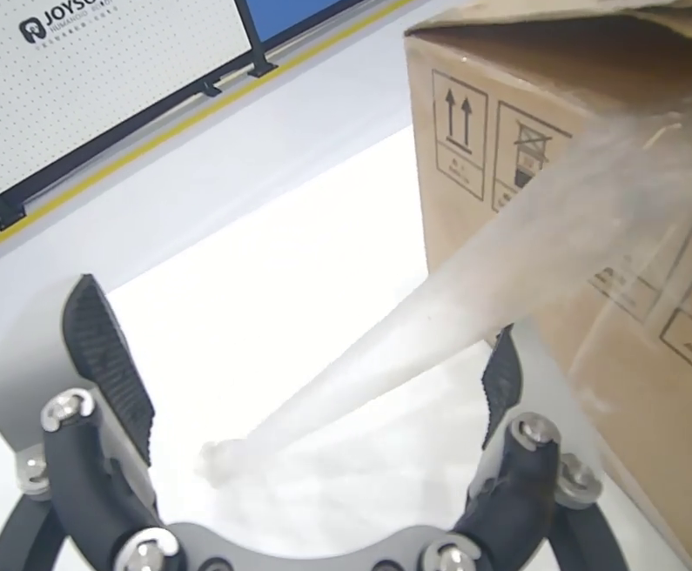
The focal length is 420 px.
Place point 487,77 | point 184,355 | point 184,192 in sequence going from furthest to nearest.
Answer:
1. point 184,192
2. point 184,355
3. point 487,77

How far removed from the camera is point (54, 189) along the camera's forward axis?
184.7cm

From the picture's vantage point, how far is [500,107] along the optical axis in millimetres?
145

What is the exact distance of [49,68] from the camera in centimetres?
156.8

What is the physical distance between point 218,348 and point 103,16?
6.539 ft

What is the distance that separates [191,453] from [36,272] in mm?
1624

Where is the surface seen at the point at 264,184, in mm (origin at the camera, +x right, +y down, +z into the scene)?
(-297, -370, 1504)

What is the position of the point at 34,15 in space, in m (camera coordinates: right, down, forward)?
(-1.219, -1.069, 1.449)

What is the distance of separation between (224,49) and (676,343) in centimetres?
231.9

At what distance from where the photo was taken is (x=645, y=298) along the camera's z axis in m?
0.129

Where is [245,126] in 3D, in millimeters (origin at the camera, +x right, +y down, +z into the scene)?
(-441, -708, 1804)

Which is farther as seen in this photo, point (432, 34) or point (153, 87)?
point (153, 87)

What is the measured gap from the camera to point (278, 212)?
379 mm

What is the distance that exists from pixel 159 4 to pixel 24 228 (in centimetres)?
116.0

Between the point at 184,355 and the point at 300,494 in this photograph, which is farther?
the point at 184,355

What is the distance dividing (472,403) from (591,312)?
97 millimetres

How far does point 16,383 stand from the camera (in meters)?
0.067

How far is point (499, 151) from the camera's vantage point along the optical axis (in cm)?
15.6

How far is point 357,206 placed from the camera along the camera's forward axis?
359mm

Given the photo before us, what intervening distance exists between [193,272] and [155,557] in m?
0.326

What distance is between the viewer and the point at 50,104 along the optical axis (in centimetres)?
163.5

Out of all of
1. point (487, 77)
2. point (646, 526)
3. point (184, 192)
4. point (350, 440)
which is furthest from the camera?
point (184, 192)

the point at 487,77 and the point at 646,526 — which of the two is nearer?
the point at 487,77
